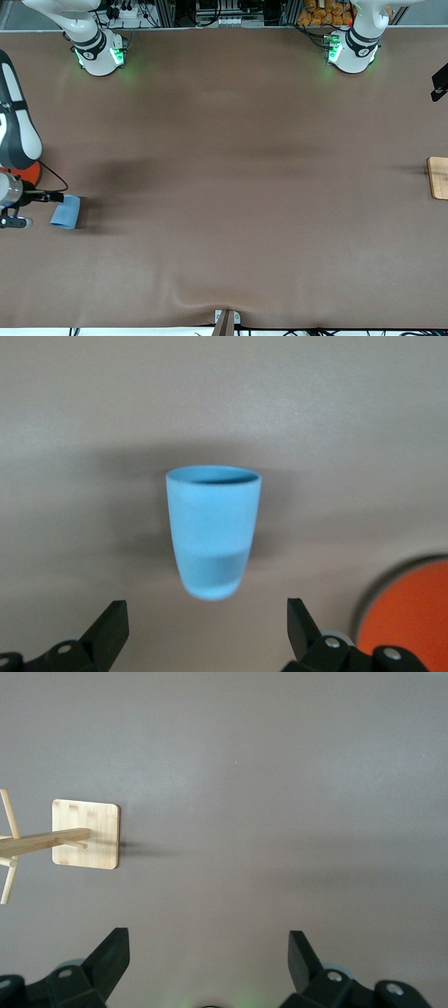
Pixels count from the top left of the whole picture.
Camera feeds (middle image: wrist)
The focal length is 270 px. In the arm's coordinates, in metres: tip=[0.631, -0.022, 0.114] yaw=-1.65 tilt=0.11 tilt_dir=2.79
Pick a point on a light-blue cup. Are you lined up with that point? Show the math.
Light-blue cup: at (211, 532)
Where the gripper would land: (214, 563)
Offset right in the picture: about -0.001 m
Offset up in the picture: about 0.026 m
Picture right, in the arm's axes = (cos(yaw), sin(yaw)) = (cos(-1.65), sin(-1.65)) = (-0.079, -0.997)
Picture up, in the arm's axes = (-sin(yaw), cos(yaw)) = (0.997, -0.079)
Move = offset right * picture right + offset up * picture up = -0.001 * (-0.079, -0.997) + 0.026 * (0.997, -0.079) = (0.026, -0.001) m
Target = tip + move = (0.631, -0.022) + (0.026, -0.001) = (0.657, -0.023) m
Length of the move = sqrt(0.026^2 + (-0.001)^2) = 0.026 m
Lined up (within 0.02 m)? 0.026 >= 0.02, so no
